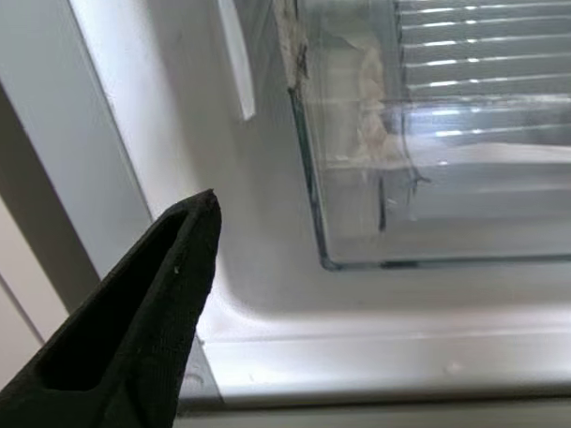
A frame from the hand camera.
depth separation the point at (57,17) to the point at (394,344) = 8cm
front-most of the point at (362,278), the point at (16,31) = The point at (16,31)
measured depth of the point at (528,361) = 24cm
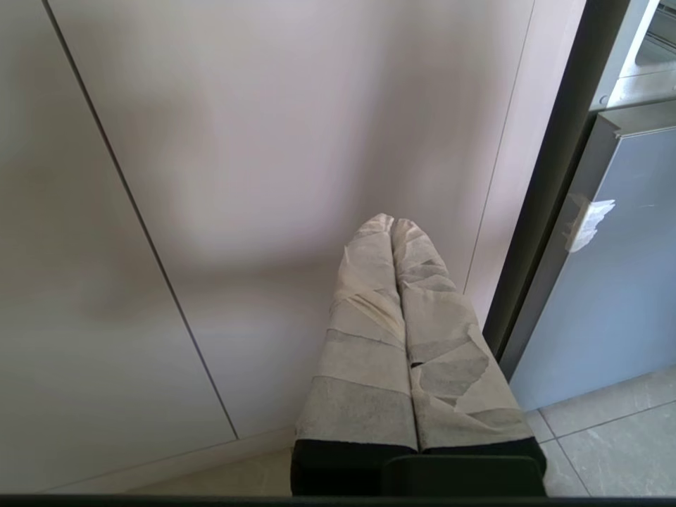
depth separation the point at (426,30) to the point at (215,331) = 25cm
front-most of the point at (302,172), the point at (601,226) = The point at (302,172)
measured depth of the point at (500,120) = 57cm
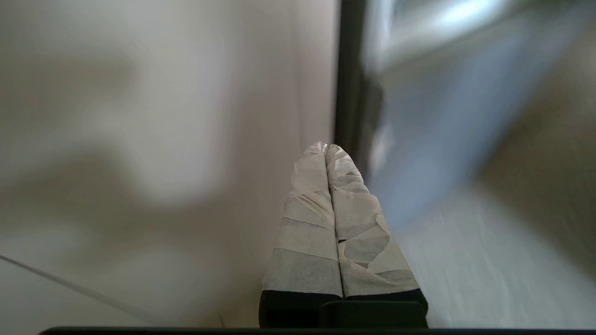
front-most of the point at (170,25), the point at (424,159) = The point at (170,25)
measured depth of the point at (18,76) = 26cm
